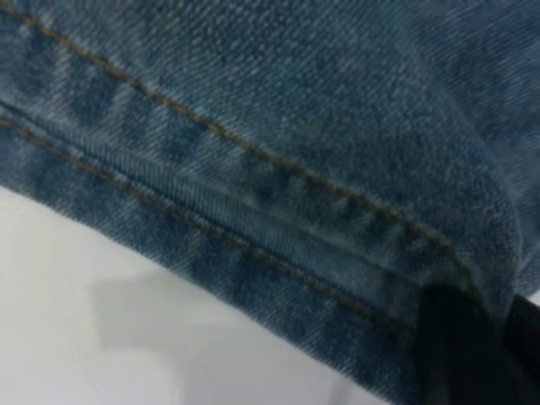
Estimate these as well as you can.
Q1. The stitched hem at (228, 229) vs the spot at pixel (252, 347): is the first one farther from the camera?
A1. no

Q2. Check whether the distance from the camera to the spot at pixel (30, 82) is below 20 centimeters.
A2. yes

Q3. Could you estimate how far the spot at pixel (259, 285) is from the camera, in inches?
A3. 4.7 inches

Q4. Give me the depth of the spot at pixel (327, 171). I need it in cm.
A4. 11.2 centimeters

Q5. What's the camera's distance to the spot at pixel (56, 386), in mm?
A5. 140 millimeters

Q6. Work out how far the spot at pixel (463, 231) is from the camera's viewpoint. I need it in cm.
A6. 10.7 centimeters

